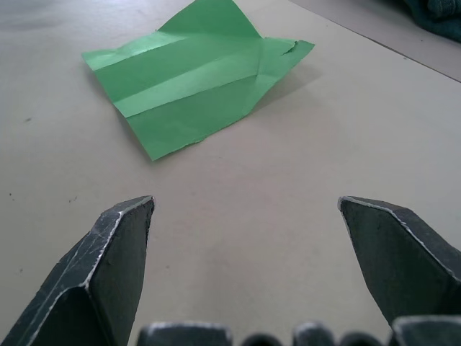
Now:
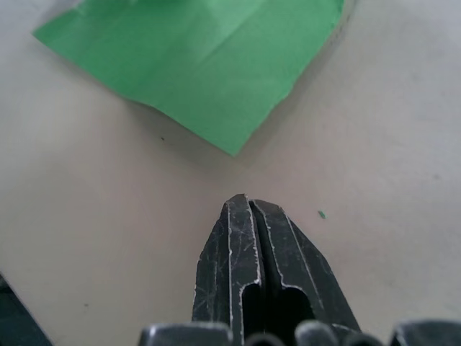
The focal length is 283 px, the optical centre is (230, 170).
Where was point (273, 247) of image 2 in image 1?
on the gripper
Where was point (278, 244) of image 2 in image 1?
on the gripper
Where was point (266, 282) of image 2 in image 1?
on the gripper
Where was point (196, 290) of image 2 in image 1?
on the gripper
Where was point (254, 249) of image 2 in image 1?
on the gripper
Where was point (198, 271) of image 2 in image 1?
on the gripper
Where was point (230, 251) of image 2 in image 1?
on the gripper
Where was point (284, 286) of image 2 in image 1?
on the gripper
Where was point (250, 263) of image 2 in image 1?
on the gripper
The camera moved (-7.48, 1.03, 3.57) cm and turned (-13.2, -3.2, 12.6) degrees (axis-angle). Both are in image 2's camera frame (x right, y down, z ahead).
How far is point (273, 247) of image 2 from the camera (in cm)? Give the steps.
Same point in image 1: it moves with the camera, so can't triangulate
Depth ≈ 6.6 cm
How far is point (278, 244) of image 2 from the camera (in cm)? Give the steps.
Same point in image 1: it moves with the camera, so can't triangulate
Depth ≈ 6.7 cm
